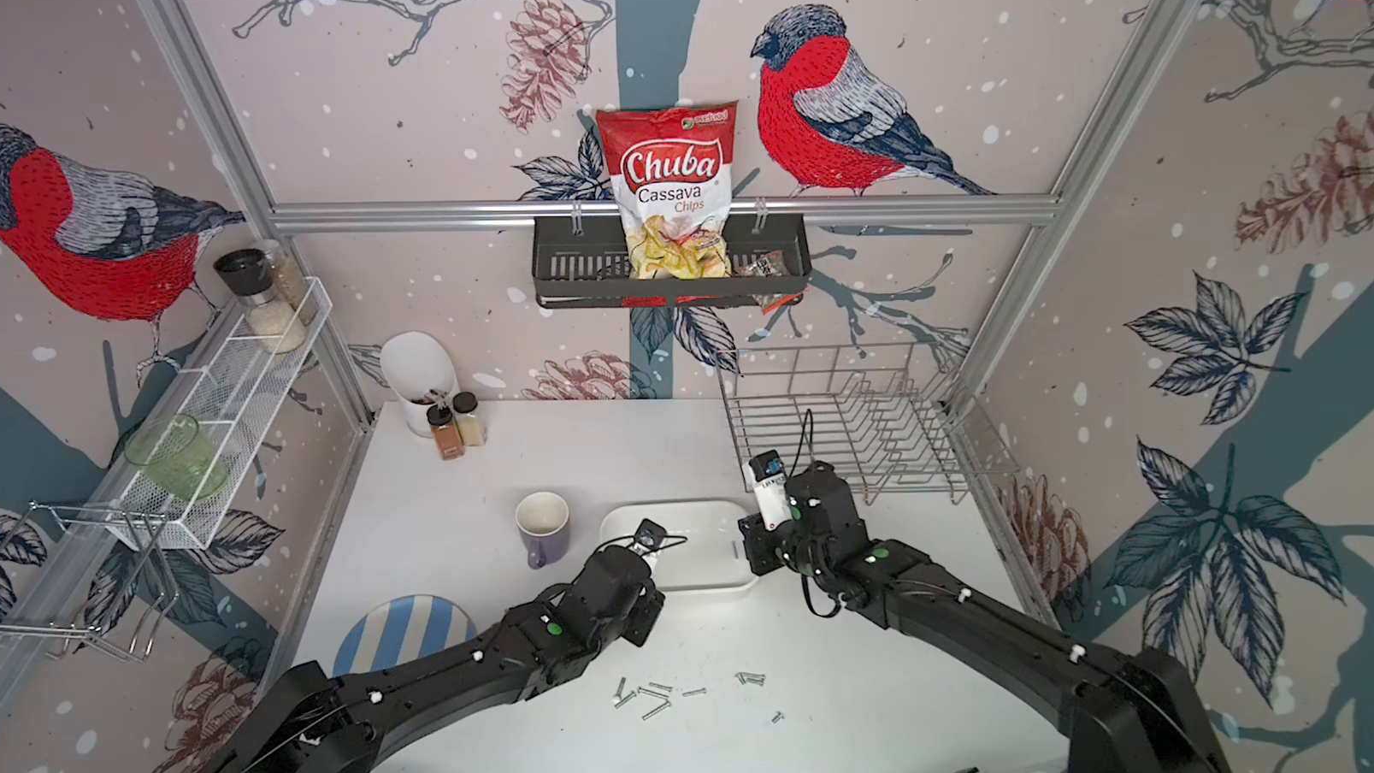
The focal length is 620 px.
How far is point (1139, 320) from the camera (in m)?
0.822
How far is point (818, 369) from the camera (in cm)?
122.7
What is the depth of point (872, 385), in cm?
118.8
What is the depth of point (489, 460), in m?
1.175
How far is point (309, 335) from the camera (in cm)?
89.6
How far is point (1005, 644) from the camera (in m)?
0.500
